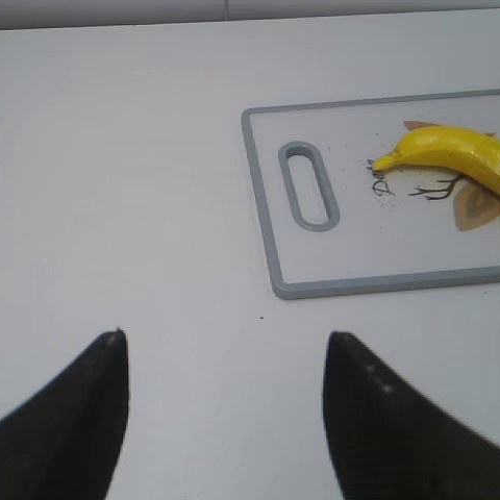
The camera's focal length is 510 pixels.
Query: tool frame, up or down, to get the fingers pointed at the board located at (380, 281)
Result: Down.
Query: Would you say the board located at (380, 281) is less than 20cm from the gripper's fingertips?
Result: No.
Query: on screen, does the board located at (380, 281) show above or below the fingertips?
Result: Above.
